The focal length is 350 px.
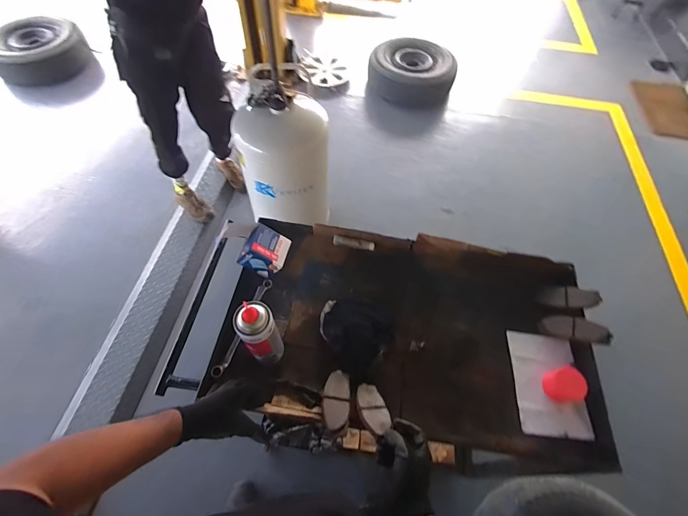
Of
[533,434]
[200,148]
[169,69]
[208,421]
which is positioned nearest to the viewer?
[208,421]

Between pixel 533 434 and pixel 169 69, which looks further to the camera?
pixel 169 69

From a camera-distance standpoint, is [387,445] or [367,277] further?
[367,277]

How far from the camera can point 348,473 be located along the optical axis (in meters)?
1.33

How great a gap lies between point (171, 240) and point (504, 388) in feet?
5.77

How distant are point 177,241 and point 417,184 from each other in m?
1.50

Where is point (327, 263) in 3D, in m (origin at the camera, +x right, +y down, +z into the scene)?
(-0.042, 0.013, 0.886)

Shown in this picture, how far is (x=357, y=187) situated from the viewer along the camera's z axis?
233.3 centimetres

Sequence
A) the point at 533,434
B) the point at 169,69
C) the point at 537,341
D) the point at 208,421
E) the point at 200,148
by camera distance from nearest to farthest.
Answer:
the point at 208,421 < the point at 533,434 < the point at 537,341 < the point at 169,69 < the point at 200,148

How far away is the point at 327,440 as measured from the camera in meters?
1.31

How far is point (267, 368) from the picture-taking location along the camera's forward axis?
2.415 feet

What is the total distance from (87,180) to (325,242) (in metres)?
2.06

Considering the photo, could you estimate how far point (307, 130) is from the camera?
1.36 meters

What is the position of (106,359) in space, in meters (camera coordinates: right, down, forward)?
(-1.067, 0.455, 1.570)

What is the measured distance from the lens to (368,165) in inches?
95.25

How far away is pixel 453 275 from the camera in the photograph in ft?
2.81

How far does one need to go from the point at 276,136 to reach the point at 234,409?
1065 mm

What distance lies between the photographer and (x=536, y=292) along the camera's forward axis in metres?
0.84

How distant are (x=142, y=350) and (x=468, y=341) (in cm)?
146.6

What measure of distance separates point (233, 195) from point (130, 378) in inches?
43.75

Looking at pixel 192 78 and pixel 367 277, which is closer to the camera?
pixel 367 277

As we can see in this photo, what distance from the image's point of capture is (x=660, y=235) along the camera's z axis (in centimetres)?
212.0

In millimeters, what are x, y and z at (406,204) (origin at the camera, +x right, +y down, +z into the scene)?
(401, -343, 2241)
